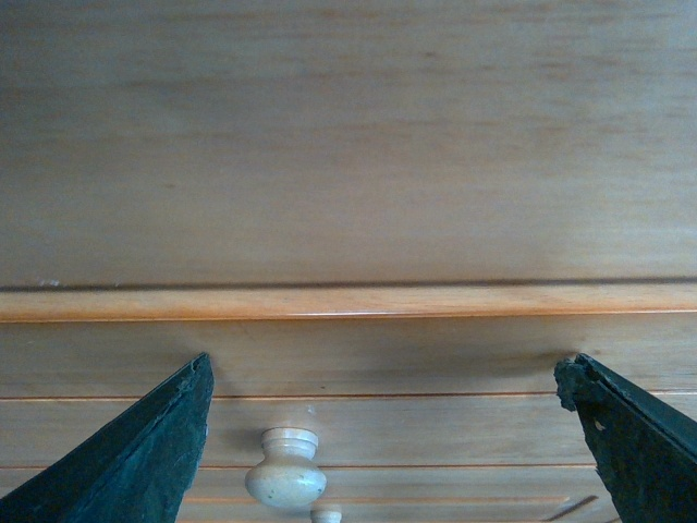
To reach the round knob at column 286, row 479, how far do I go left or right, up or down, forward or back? It's 2.5 cm to the left, 4.1 cm down and 0.2 cm back.
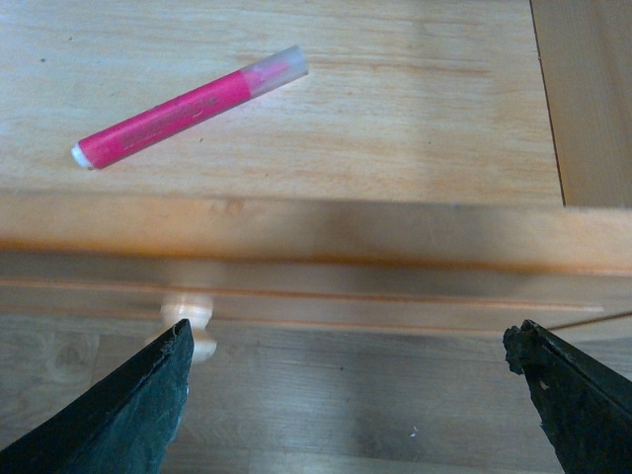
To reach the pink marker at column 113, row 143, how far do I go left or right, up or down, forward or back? It's 11.1 cm to the left, 1.4 cm up and 11.9 cm forward.
